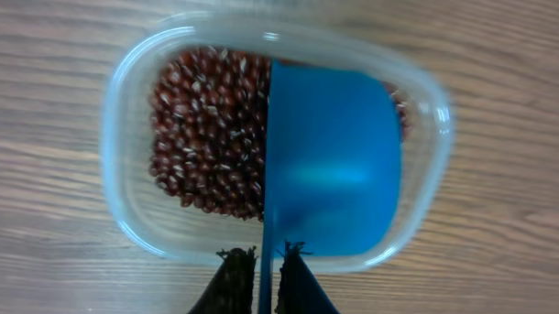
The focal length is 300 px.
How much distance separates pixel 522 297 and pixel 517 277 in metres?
0.032

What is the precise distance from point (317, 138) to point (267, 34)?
3.25 inches

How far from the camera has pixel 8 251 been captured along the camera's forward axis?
21.2 centimetres

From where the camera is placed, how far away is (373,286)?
0.275m

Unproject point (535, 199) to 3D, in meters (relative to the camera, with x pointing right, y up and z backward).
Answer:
(0.223, -0.037, -0.262)

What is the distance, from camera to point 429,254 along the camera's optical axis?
0.270m

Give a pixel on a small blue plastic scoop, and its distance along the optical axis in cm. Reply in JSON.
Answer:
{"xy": [334, 167], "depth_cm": 14.4}

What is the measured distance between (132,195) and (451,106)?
0.238 meters

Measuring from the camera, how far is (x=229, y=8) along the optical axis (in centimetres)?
17.4

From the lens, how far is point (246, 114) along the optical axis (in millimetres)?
150

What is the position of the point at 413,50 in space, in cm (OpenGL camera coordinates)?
(8.9, 7.1, -19.9)

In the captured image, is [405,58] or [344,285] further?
[344,285]

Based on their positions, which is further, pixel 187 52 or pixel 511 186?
pixel 511 186

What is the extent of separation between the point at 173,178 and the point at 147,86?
6.6cm

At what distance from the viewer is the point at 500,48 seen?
8.15 inches

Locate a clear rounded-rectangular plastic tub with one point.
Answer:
(119, 176)

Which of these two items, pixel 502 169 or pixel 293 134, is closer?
pixel 293 134

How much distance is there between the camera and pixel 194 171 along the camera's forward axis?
15.6 cm

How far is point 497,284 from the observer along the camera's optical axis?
297 millimetres
